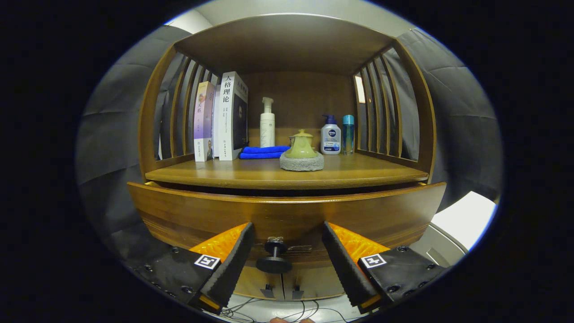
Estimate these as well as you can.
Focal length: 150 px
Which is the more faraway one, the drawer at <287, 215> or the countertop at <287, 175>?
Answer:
the countertop
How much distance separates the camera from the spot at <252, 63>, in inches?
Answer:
14in
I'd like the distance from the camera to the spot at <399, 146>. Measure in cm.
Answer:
27cm
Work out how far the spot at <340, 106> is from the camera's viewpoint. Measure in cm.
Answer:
48cm
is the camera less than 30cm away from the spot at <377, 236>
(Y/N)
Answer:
Y
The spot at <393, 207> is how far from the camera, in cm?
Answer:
14cm
